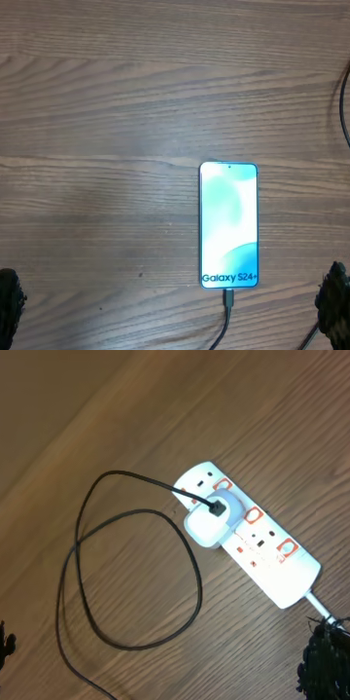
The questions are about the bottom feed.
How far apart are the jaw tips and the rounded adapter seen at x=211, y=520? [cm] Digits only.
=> 27.6
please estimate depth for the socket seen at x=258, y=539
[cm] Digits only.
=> 36.5
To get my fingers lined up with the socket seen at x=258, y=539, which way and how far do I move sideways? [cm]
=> 11.5 to the right
